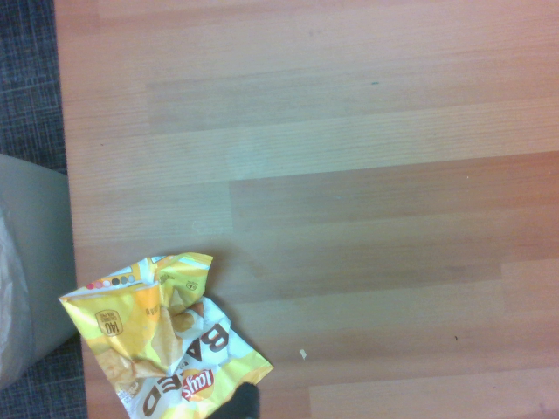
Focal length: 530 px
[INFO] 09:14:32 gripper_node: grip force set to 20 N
[request] What's the camera depth reading for the counter @ (349, 193)? [inches] Answer in JSON.
[reply] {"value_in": 17.6}
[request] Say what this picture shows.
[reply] A crumpled yellow and white snack bag lies on a wooden surface, seen from above.
[request] Say the depth of the chip bag @ (162, 345). [inches] Answer in JSON.
[reply] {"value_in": 14.8}
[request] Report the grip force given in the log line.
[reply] 20 N
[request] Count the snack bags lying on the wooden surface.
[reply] There is one snack bag.
[request] What distance is there between the spot at pixel (421, 87) and the chip bag @ (162, 345)? [inches] Answer in JSON.
[reply] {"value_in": 11.5}
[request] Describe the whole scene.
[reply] A wooden surface made of light and reddish-brown strips fills most of the view, with a crumpled yellow and white snack bag near its lower left corner and a few small specks scattered on it. Beyond the left edge there is a pale grey container with what looks like a plastic liner, standing on a dark blue-grey floor.
